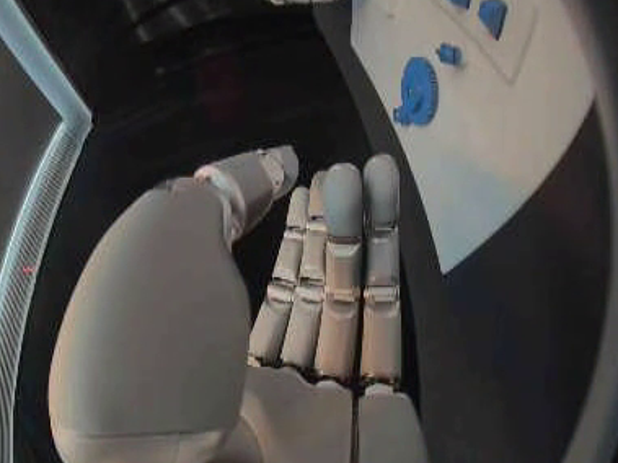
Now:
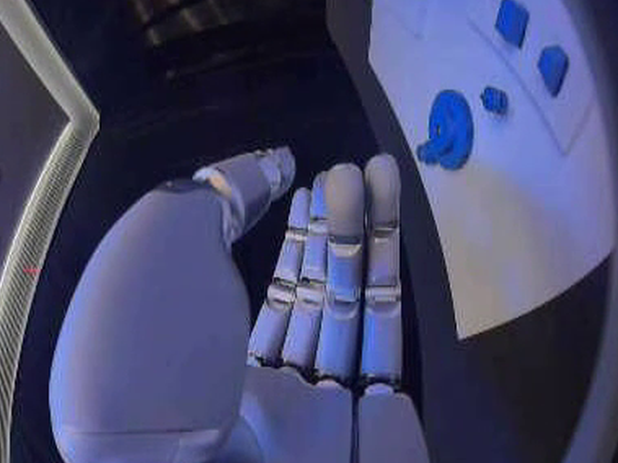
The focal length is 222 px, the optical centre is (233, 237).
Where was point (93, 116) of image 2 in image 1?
[86, 115]
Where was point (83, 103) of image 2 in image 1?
[76, 102]
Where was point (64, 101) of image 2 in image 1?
[56, 101]
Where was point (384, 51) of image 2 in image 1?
[363, 34]
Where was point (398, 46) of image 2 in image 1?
[374, 28]
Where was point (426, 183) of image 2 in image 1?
[404, 146]
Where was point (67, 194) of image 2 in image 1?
[62, 194]
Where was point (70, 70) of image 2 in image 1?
[61, 71]
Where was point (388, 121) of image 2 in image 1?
[369, 97]
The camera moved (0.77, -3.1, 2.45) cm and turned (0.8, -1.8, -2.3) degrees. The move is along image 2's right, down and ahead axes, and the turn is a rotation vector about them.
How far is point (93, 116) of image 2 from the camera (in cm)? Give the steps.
Match in image 1: (86, 115)
Lens distortion: too large to triangulate
Depth by eye: about 133.4 cm
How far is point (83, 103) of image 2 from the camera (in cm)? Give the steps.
Match in image 1: (76, 102)
Lens distortion: too large to triangulate
Depth by eye: about 127.1 cm
